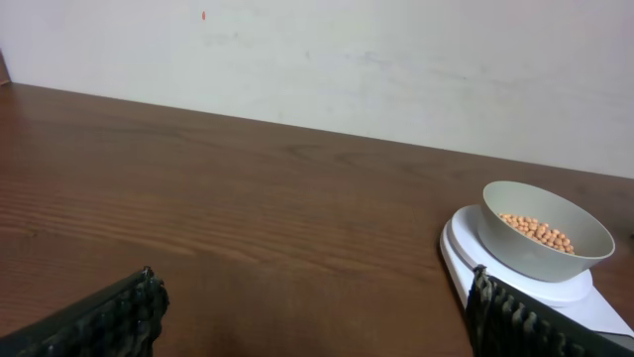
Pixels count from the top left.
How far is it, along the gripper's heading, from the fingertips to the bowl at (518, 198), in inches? Roughly 9.7 in
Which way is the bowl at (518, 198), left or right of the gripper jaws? Right
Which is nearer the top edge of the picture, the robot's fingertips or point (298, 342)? The robot's fingertips
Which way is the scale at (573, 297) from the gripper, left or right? Right
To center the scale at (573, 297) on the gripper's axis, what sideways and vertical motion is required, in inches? Right: 9.3 in; down: 6.2 in
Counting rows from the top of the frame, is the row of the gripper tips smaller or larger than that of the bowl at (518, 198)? Larger
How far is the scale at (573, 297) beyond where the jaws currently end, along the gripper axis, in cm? Roughly 14.9 cm
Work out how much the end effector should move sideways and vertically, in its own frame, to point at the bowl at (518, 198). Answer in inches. Right: 8.9 in; down: 4.3 in
